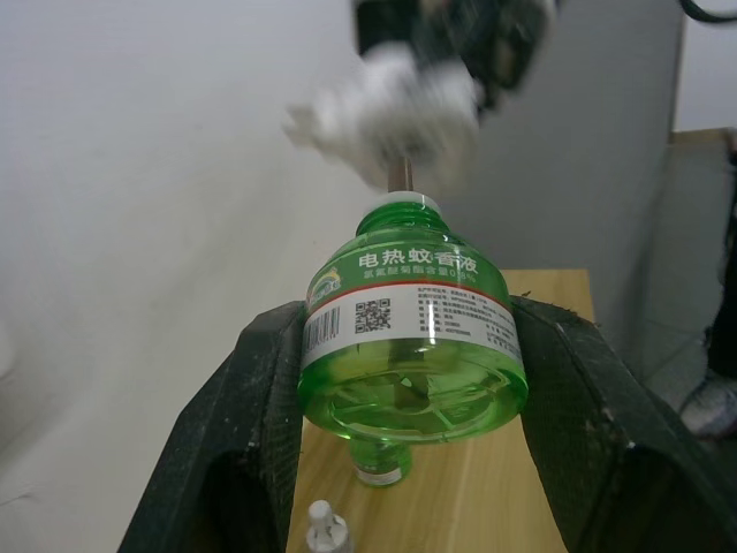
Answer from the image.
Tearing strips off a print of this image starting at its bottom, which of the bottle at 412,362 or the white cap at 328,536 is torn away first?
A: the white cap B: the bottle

A

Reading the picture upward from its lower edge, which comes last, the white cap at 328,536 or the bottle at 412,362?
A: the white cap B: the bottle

B

